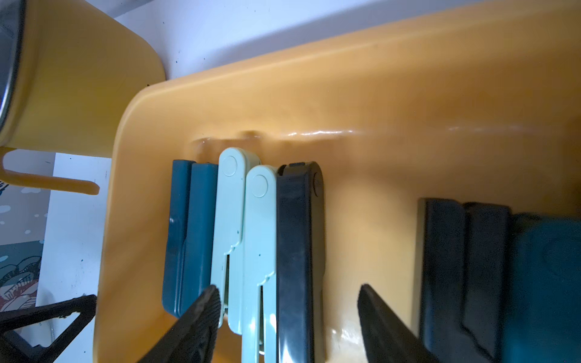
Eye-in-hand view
Q: distance camera the spot at pixel 150,341
[m] No need to be exact.
A: around 0.20 m
Q: distance from camera to the spot at pixel 149,346 in m? No need to be exact.
A: around 0.19 m
Q: distance from camera to the spot at pixel 152,32 in m? No need to be exact.
A: around 0.29 m
Q: Tell me the distance between the camera and the spot at pixel 274,92. [m] No need to be exact.
A: around 0.13 m
Q: How far does the camera sit from the spot at pixel 49,264 in m? No need to be exact.
A: around 0.41 m
